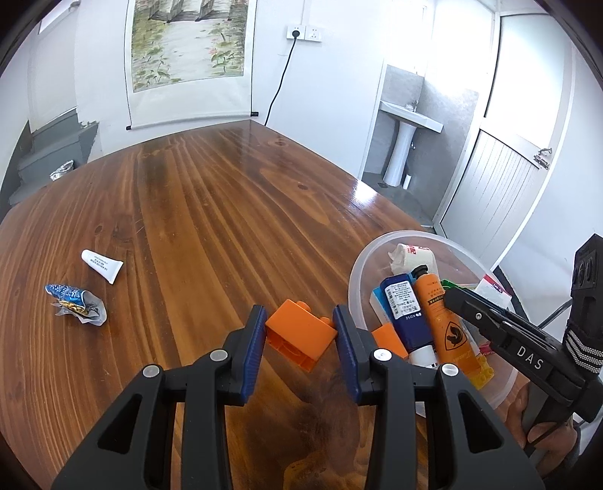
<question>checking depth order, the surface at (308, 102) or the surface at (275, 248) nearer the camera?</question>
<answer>The surface at (275, 248).</answer>
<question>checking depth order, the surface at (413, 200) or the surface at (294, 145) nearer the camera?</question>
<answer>The surface at (294, 145).</answer>
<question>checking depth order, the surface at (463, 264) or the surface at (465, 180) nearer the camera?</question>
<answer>The surface at (463, 264).</answer>
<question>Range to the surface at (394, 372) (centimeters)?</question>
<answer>6.7 cm.</answer>
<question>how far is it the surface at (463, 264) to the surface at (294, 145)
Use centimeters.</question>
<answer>44.9 cm.</answer>
